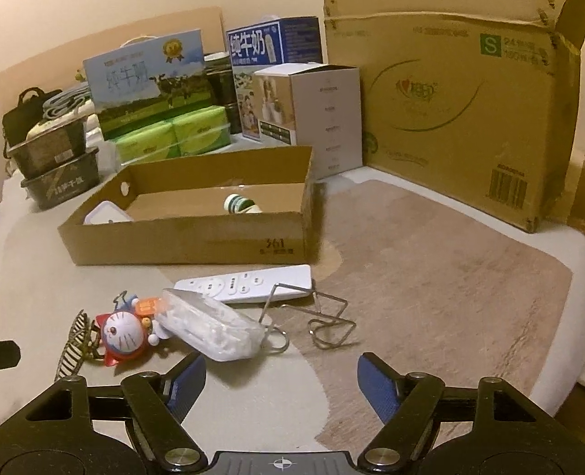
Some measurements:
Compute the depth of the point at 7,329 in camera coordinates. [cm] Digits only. 32.0
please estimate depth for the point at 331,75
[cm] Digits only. 49.2
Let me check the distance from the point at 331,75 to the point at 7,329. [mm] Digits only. 593
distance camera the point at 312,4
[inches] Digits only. 48.6
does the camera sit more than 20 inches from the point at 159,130 yes
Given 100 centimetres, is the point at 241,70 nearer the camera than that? yes
